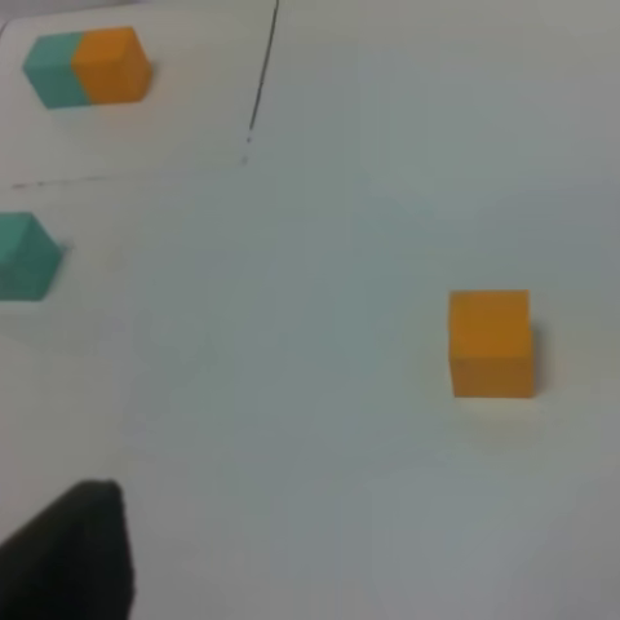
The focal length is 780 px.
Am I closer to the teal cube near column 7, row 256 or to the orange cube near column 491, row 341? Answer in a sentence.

Closer one's the orange cube.

